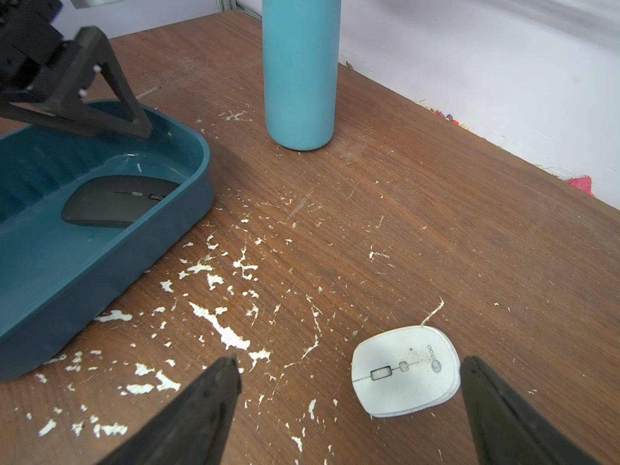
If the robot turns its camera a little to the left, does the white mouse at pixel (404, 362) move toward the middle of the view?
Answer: no
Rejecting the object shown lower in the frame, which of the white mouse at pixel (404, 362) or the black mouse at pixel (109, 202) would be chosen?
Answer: the black mouse
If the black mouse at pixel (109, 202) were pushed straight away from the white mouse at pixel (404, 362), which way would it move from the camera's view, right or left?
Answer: left
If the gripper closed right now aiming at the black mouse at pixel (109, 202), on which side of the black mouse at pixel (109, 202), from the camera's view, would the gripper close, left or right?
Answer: right
